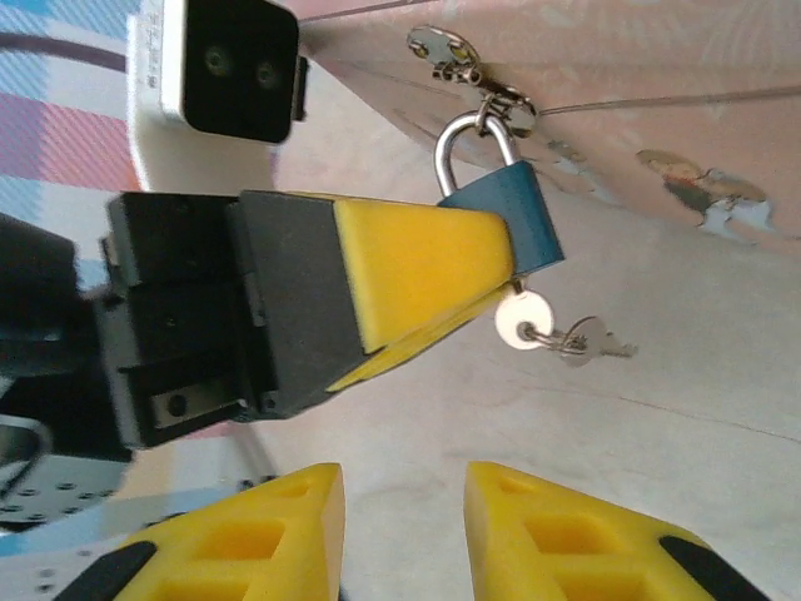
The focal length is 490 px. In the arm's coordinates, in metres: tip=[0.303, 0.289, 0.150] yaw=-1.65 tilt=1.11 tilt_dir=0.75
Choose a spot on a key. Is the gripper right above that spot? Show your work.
Key: at (522, 319)
Spot straight below the gripper: (737, 443)
Error right in the picture ≈ 0.001 m
Error up in the picture ≈ 0.035 m
Picture right, in the arm's axes = (cos(yaw), sin(yaw)) = (cos(-1.65), sin(-1.65)) = (-0.079, -0.997)
Picture up, in the arm's axes = (-sin(yaw), cos(yaw)) = (0.997, -0.079)
Move = error right × picture right + error up × picture up = 0.001 × (-0.079, -0.997) + 0.035 × (0.997, -0.079) = (0.035, -0.004) m
New position = tip + move = (0.303, 0.289) + (0.035, -0.004) = (0.338, 0.285) m
Distance to move = √(0.035² + (-0.004)²) = 0.035 m
Lined up (within 0.02 m)? 0.035 ≥ 0.02, so no
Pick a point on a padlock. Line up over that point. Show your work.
Padlock: at (510, 224)
Spot straight below the gripper: (737, 443)
Error right in the picture ≈ 0.007 m, after correcting for the viewing angle (in raw pixels, the point is left of the landing spot)
Error up in the picture ≈ 0.056 m
Picture right, in the arm's axes = (cos(yaw), sin(yaw)) = (cos(-1.65), sin(-1.65)) = (-0.079, -0.997)
Picture up, in the arm's axes = (-sin(yaw), cos(yaw)) = (0.997, -0.079)
Move = error right × picture right + error up × picture up = 0.007 × (-0.079, -0.997) + 0.056 × (0.997, -0.079) = (0.055, -0.011) m
New position = tip + move = (0.303, 0.289) + (0.055, -0.011) = (0.358, 0.278) m
Distance to move = √(0.055² + (-0.011)²) = 0.056 m
Lined up already (within 0.02 m)? 0.056 ≥ 0.02, so no
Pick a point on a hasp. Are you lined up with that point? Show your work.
Hasp: at (453, 56)
Spot straight below the gripper: (737, 443)
Error right in the picture ≈ 0.005 m, after correcting for the viewing angle (in raw pixels, the point is left of the landing spot)
Error up in the picture ≈ 0.095 m
Picture right, in the arm's axes = (cos(yaw), sin(yaw)) = (cos(-1.65), sin(-1.65)) = (-0.079, -0.997)
Picture up, in the arm's axes = (-sin(yaw), cos(yaw)) = (0.997, -0.079)
Move = error right × picture right + error up × picture up = 0.005 × (-0.079, -0.997) + 0.095 × (0.997, -0.079) = (0.094, -0.012) m
New position = tip + move = (0.303, 0.289) + (0.094, -0.012) = (0.397, 0.277) m
Distance to move = √(0.094² + (-0.012)²) = 0.095 m
Lined up (within 0.02 m)? 0.095 ≥ 0.02, so no
